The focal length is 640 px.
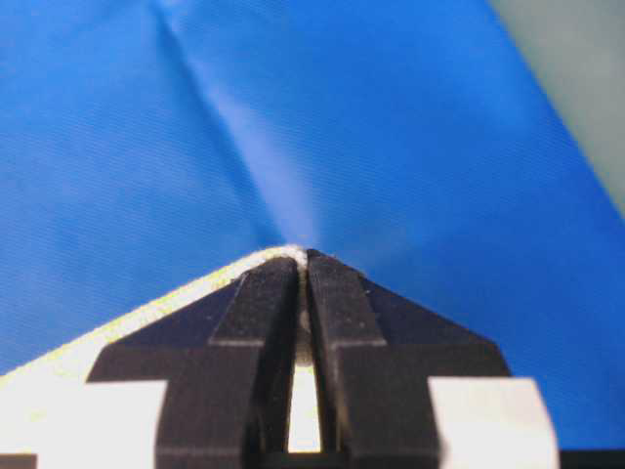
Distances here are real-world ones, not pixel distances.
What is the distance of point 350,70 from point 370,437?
21.0 cm

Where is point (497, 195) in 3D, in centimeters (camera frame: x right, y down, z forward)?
(7.2, -1.8, 24.3)

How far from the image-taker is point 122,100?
25.4cm

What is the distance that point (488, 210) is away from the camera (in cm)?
24.2

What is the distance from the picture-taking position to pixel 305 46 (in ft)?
0.86

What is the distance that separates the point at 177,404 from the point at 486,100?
0.707 feet

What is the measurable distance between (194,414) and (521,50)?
0.23 m

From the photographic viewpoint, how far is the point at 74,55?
0.26 m

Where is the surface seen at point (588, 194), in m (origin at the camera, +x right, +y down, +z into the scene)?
(0.108, -0.019, 0.244)

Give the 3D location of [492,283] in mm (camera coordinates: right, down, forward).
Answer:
(68, 15, 233)

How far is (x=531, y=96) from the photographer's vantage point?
256 millimetres

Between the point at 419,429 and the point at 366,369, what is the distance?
1.2cm

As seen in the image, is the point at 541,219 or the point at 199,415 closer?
the point at 199,415

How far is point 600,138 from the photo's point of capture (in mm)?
241

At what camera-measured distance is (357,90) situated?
256mm

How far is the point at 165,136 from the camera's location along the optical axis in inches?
9.82

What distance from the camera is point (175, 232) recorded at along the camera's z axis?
0.779 ft

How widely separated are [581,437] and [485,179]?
0.324 ft

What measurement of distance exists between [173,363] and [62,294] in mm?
165
